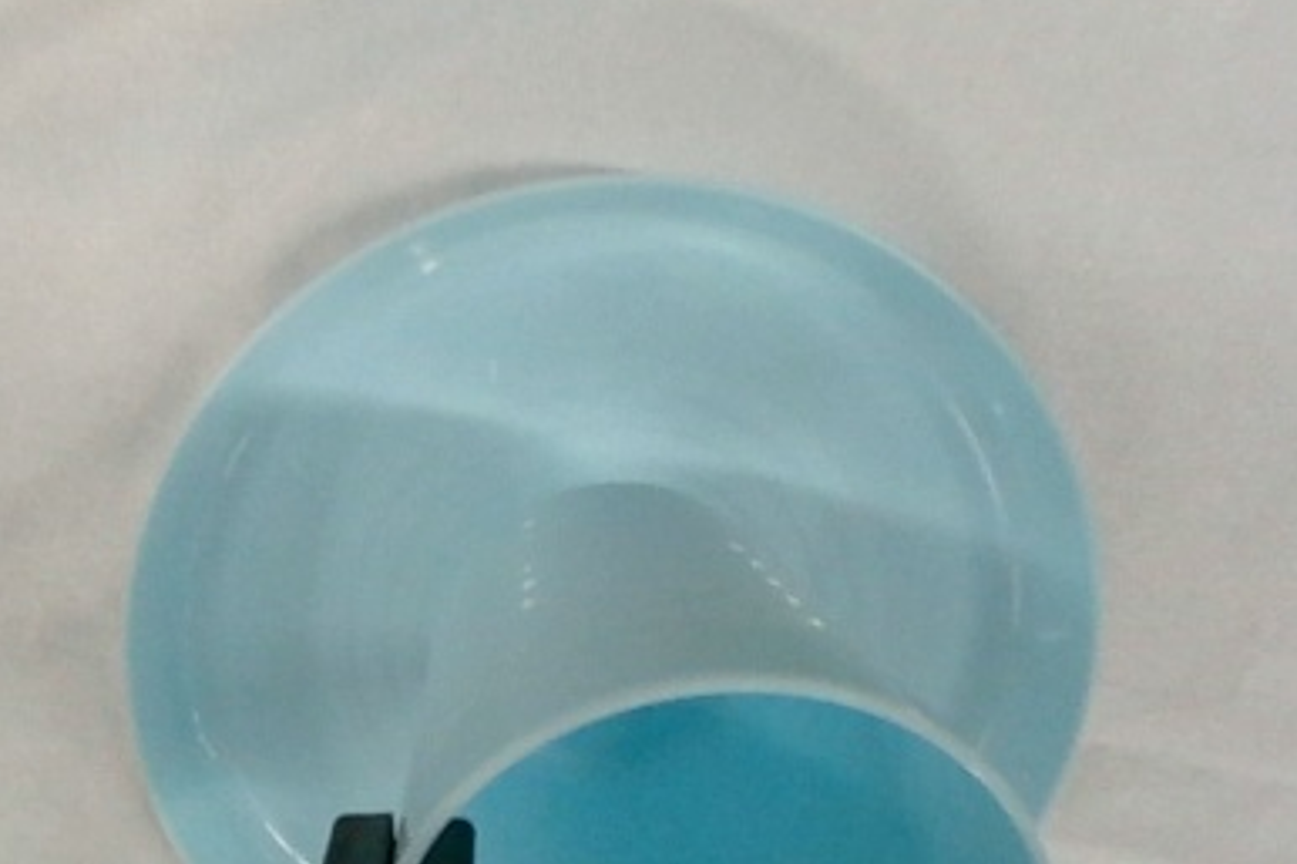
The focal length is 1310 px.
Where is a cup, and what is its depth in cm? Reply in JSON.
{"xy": [623, 522], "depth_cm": 23.5}
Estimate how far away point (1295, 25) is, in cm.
24.3
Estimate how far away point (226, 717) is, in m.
0.266
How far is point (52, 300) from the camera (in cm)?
24.6
